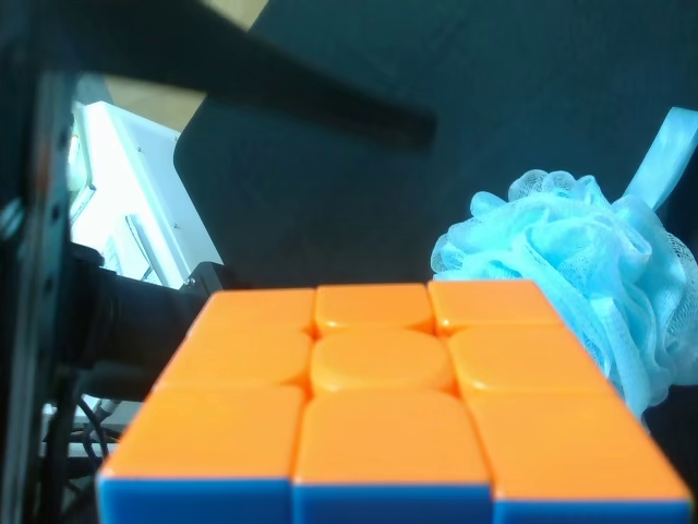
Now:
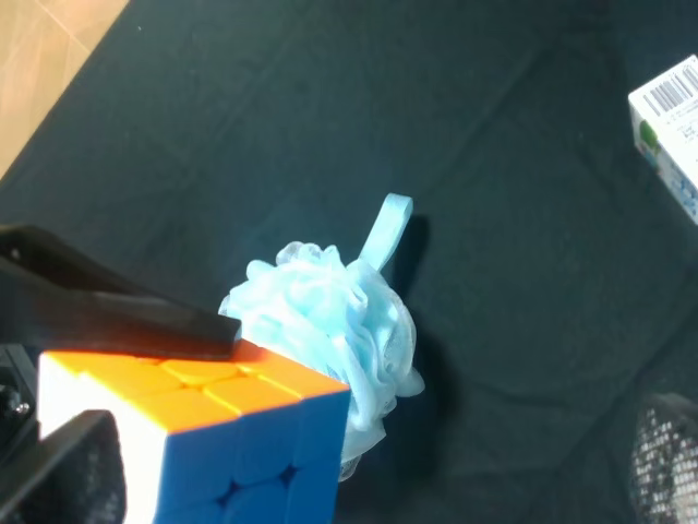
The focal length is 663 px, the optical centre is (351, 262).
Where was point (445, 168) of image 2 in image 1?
out of view
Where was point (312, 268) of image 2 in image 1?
[566, 202]
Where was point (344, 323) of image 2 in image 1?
[614, 280]
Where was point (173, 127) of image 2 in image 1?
[383, 36]
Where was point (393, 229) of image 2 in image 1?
[678, 155]
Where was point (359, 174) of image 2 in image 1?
[622, 83]
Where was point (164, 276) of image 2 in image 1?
[364, 210]
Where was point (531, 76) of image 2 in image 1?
out of view
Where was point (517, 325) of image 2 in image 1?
out of view
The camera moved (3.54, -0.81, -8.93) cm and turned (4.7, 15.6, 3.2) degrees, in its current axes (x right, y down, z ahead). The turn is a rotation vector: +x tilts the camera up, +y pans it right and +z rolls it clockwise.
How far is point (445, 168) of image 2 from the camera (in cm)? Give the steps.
Same point in image 1: out of view, so can't triangulate
Depth by eye ≈ 49.2 cm
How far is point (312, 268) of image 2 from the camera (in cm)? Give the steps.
Same point in image 1: (566, 202)
Lens distortion: small
With the camera's turn undone = (566, 202) rotated by (-4.7, -15.6, -3.2) degrees = (376, 252)
Shift in x = 376 - 312 = 64 px
Pixels from centre = 376 - 351 = 25 px
Depth = (focal length * move right - pixels from centre * move ahead) / shift = (663 * 3.54 - 25 * (-8.93)) / 64 = (2347.02 - (-223.25)) / 64 = 2570.27 / 64 = 40.2 cm
